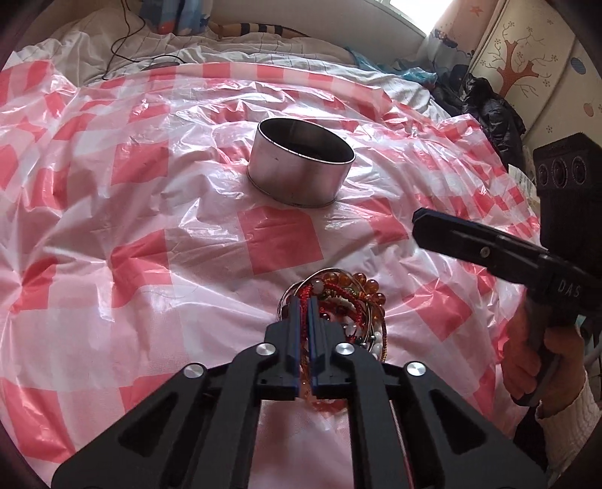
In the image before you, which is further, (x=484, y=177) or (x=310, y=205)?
(x=484, y=177)

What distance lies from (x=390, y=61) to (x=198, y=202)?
1.41 metres

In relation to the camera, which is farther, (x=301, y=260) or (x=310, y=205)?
(x=310, y=205)

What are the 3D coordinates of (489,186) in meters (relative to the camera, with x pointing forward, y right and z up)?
(0.484, 0.549, 0.169)

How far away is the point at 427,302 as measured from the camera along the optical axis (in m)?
0.18

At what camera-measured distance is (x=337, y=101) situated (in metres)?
0.42

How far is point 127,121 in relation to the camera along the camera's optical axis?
0.613 feet

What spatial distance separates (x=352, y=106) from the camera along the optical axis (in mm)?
452

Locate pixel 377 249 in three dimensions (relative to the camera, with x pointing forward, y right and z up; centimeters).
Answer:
(20.2, 7.1, -0.4)

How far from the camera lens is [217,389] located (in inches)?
2.43

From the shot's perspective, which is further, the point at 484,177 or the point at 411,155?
the point at 484,177

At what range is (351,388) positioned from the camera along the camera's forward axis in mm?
61

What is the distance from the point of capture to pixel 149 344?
0.10m

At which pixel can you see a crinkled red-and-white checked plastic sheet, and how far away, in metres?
(278,240), 0.174 metres

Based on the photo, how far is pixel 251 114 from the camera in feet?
0.95

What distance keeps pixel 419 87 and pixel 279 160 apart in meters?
1.03

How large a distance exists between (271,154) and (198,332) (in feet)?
0.47

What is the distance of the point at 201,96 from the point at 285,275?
30.6 centimetres
